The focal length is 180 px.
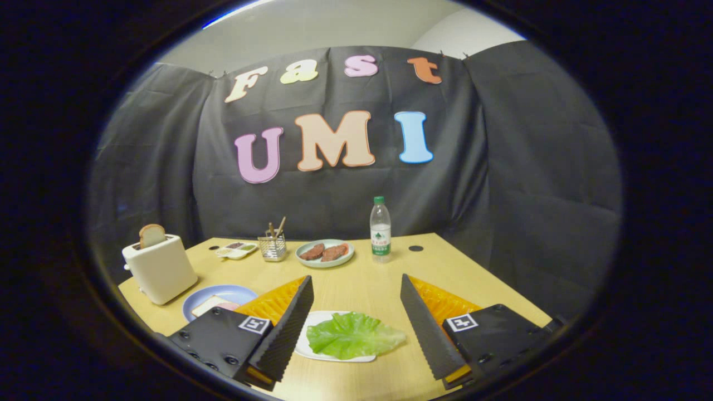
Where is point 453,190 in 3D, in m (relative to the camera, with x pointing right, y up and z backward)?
(0.475, 0.099, -0.855)

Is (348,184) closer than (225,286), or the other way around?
(225,286)

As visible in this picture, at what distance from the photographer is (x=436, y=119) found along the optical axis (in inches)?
32.52

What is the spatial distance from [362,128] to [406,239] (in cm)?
65.8

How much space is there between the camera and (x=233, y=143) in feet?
2.736

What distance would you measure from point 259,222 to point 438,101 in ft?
4.219

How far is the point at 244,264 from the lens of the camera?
558mm

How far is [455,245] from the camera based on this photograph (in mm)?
896

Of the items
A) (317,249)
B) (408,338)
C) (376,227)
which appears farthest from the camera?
(317,249)

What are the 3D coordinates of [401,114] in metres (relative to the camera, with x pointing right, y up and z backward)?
(0.211, 0.564, -0.834)

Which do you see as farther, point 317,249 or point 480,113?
point 480,113

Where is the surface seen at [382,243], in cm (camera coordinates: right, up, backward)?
(6.6, -13.0, -56.2)

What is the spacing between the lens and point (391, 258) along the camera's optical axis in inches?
24.31

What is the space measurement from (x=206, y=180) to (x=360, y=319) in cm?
118.5

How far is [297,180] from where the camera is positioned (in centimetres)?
88.3

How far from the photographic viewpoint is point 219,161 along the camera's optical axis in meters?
0.828

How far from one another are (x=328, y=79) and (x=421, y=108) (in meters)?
0.574

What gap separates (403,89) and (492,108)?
0.537m

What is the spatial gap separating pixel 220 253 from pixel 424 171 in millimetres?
1064

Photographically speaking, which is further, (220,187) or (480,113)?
(220,187)

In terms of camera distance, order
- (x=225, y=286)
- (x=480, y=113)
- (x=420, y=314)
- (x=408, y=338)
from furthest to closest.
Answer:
(x=480, y=113) → (x=225, y=286) → (x=408, y=338) → (x=420, y=314)

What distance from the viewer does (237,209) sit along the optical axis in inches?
34.62

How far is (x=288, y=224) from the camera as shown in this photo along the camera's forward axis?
3.000 feet
